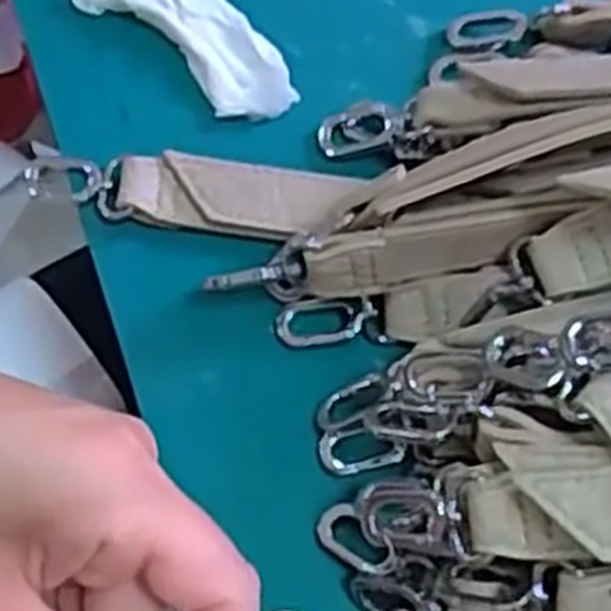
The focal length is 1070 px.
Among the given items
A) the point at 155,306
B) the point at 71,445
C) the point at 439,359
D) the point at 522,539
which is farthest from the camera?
the point at 155,306

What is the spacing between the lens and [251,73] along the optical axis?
402mm

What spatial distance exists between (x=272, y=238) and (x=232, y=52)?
0.259ft

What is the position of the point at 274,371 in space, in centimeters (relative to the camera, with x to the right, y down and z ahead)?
(-1.1, 2.3, 36.8)

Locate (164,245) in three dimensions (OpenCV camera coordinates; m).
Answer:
(-0.051, -0.021, 0.382)

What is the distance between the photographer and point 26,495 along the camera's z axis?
223 mm

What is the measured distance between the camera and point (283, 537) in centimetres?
35.0

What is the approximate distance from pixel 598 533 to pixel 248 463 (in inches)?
4.94

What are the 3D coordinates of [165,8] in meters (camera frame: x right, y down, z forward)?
(-0.053, -0.112, 0.406)

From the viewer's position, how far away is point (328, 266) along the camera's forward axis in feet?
1.13

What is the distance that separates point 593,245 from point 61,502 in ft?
0.62

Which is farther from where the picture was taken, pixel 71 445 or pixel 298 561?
pixel 298 561

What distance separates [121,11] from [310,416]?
6.86 inches

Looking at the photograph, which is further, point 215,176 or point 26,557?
point 215,176

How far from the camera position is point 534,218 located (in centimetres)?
34.3

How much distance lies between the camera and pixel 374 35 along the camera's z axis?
41.9 cm

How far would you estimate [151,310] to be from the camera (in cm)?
37.7

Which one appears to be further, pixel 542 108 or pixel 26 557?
pixel 542 108

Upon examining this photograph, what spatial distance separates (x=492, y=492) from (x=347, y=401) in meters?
0.08

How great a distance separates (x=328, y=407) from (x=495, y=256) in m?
0.07

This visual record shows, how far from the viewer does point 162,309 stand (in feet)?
1.24

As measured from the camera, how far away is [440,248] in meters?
0.35

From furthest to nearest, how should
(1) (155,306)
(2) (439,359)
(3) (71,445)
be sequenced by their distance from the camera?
(1) (155,306), (2) (439,359), (3) (71,445)
